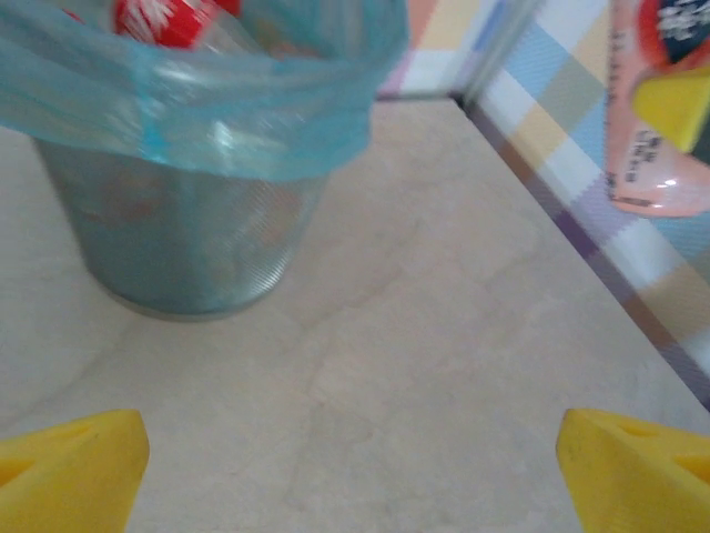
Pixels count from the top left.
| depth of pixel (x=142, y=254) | 32.5 centimetres |
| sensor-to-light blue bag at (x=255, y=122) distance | 20.8 centimetres |
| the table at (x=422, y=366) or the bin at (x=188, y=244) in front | the bin |
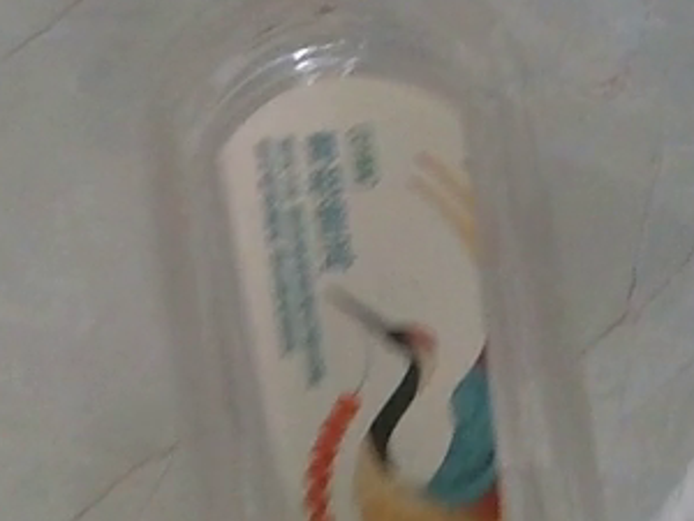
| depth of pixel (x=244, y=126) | 12.0 centimetres |
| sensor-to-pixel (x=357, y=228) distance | 11.7 centimetres |
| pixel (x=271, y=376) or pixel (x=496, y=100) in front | pixel (x=271, y=376) |
